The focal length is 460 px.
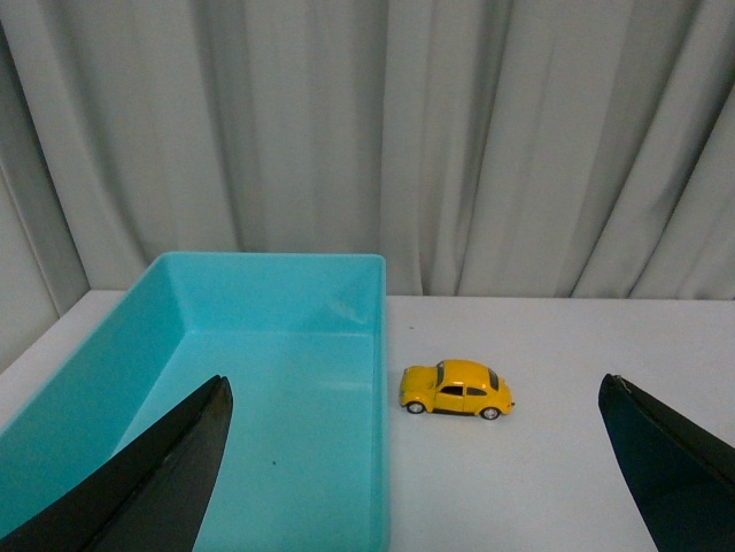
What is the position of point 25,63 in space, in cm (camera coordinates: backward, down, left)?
(-43.0, -20.7, 32.3)

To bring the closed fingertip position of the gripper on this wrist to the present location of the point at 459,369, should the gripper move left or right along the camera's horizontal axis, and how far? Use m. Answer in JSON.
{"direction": "right", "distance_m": 0.073}

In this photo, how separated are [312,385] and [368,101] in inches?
11.18

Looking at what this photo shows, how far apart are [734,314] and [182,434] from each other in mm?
686

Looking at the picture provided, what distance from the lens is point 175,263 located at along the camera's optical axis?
0.477 metres

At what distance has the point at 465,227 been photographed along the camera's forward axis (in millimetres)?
534

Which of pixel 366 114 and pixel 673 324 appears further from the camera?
pixel 673 324

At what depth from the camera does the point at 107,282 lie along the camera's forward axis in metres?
0.579

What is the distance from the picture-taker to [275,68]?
42.9 cm

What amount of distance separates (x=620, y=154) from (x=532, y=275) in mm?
164

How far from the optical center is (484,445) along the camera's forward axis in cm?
38.8

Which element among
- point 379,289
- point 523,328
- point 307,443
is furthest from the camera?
point 523,328

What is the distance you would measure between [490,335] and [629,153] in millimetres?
244

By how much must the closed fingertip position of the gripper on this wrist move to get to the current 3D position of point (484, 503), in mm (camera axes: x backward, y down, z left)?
(-244, 145, -80)

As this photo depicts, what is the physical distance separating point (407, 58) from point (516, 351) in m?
0.317

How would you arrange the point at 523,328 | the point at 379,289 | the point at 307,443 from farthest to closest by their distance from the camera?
the point at 523,328
the point at 379,289
the point at 307,443

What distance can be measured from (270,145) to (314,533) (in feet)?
1.171

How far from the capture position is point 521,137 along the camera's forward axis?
0.460 m

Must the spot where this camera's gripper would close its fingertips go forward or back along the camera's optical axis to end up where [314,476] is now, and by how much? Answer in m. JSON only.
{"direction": "forward", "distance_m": 0.255}

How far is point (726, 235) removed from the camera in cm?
51.7

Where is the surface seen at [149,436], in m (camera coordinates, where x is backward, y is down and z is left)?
(-0.077, 0.026, 0.037)

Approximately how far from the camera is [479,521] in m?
0.333

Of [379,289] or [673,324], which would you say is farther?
[673,324]

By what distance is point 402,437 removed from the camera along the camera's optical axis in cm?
39.4

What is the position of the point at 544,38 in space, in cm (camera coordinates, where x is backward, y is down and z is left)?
(-40.9, -21.9, -16.0)

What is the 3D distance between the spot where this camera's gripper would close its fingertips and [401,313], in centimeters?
45.4

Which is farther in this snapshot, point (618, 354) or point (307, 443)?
point (618, 354)
